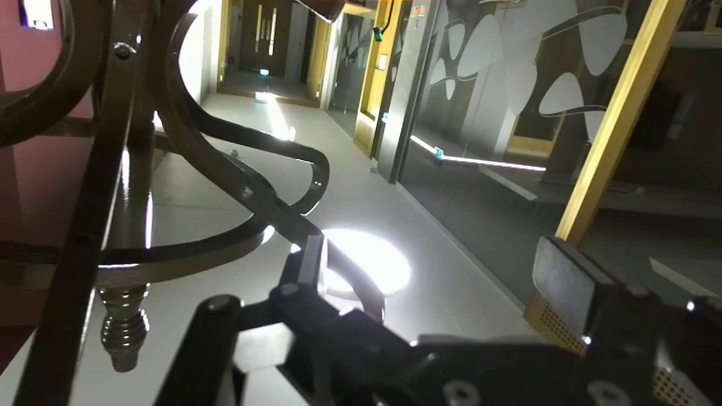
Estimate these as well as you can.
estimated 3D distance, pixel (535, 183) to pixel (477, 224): 0.70 metres
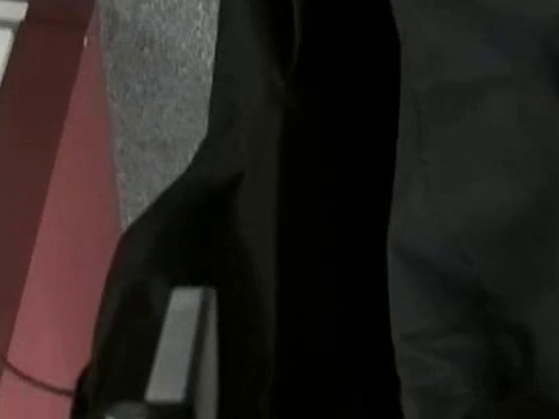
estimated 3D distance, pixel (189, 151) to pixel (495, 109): 2.65 metres
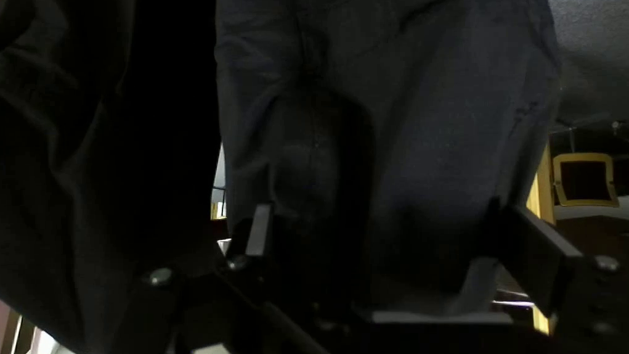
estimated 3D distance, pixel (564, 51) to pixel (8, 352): 4.06 metres
